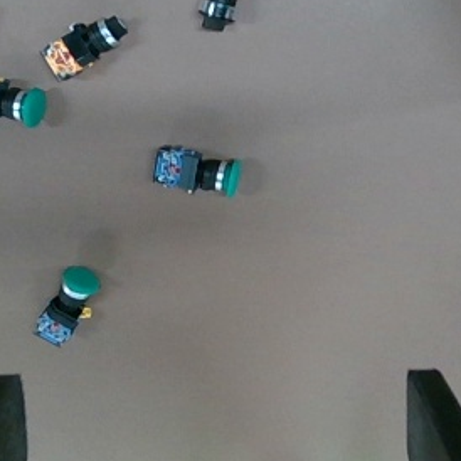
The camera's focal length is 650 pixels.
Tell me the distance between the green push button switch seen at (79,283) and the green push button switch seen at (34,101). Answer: around 18.2 cm
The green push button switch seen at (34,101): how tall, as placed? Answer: around 3.2 cm
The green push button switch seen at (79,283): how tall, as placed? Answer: around 3.1 cm
